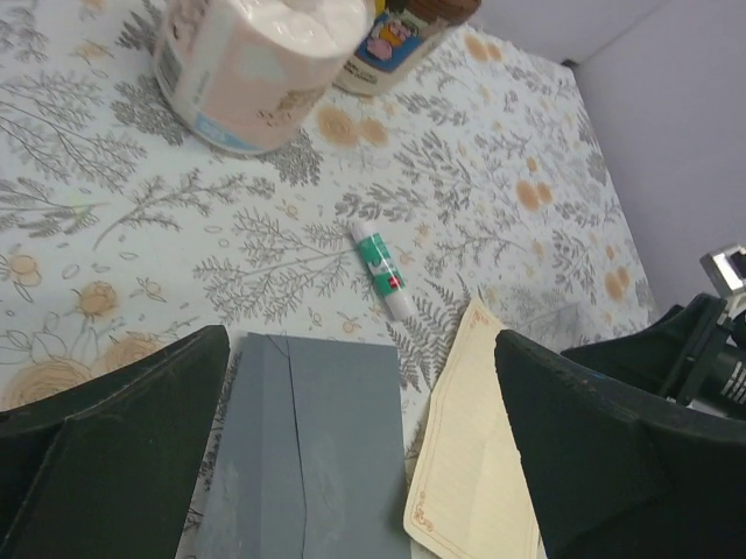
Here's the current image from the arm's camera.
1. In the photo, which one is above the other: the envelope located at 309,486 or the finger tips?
In the photo, the finger tips are above the envelope located at 309,486.
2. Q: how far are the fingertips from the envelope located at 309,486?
Around 17.9 cm, I'd say.
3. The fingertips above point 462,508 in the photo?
Yes.
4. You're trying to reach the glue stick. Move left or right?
My answer: right.
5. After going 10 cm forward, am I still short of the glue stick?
Yes
